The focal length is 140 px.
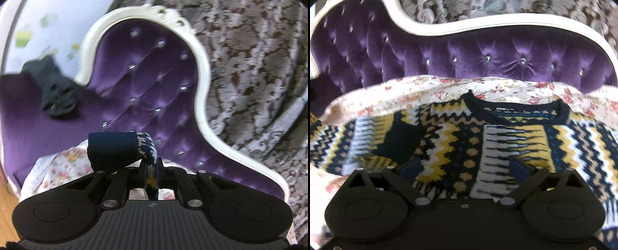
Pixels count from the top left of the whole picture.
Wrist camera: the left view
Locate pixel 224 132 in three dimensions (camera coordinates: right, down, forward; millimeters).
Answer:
(321, 15, 580)

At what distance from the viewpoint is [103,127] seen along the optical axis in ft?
1.566

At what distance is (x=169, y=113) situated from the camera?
1.671ft

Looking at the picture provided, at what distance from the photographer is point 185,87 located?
0.488 metres

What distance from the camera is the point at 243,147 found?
515mm

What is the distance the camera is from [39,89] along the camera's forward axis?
22.1 cm

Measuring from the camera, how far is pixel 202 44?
0.473 meters

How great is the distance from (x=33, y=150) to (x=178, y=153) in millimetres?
483

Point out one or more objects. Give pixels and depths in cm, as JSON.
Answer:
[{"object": "floral sheet", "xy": [57, 165], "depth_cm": 28.1}]

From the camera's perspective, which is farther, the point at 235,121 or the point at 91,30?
the point at 235,121

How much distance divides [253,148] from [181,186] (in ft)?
1.900

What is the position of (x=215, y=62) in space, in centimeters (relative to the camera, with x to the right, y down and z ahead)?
(25.7, -26.9, 50.0)

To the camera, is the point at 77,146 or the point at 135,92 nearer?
the point at 77,146

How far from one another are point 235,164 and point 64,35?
0.809 meters

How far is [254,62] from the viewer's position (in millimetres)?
390

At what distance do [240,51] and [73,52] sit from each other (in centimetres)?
60.5

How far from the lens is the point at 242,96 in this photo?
525 mm

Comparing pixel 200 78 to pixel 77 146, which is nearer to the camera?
pixel 77 146
